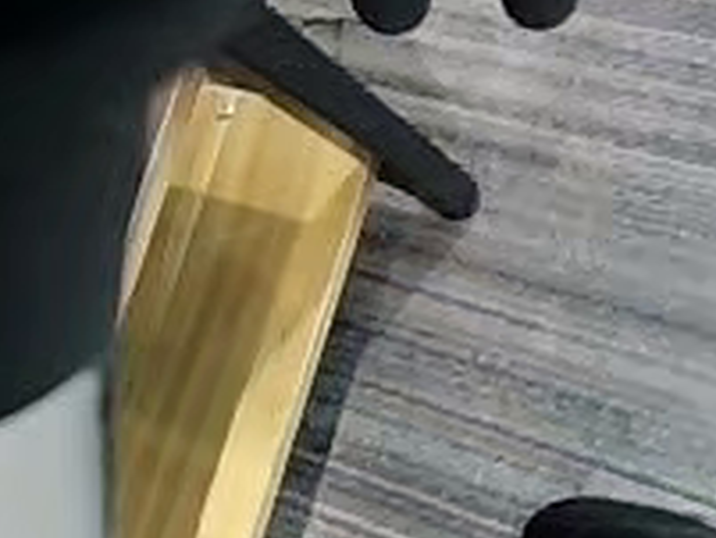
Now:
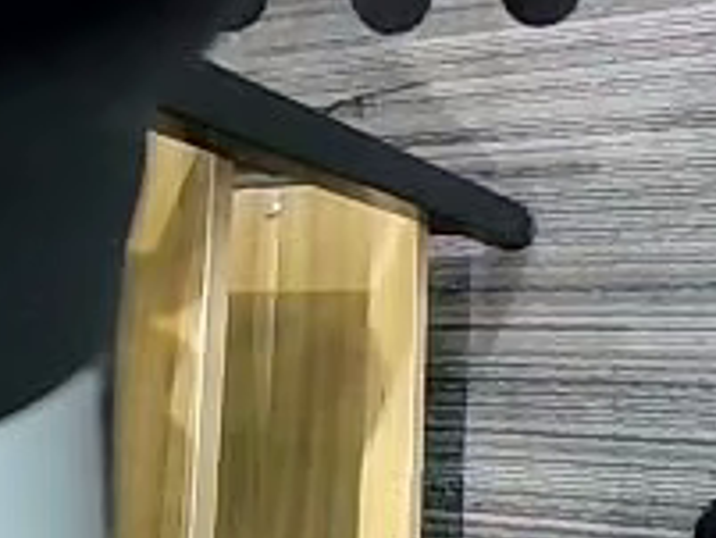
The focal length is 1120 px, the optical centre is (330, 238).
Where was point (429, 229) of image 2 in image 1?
[375, 177]
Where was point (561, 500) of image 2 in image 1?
[424, 473]
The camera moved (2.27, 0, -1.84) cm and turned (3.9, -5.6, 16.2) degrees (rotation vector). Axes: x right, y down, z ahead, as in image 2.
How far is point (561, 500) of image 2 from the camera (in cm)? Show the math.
In image 1: (424, 473)
Lens distortion: small
Without the rotation = (424, 473) rotated by (-3.9, 5.6, -16.2) degrees = (612, 505)
Shift in x = 612 − 561 = 51 px
Pixels from centre = 612 − 330 = 282 px
Depth = (focal length × move right − pixels from centre × move ahead) / shift = (1120 × 2.27 − 282 × (-1.84)) / 51 = (2542.4 − (-518.88)) / 51 = 3061.28 / 51 = 60.0 cm
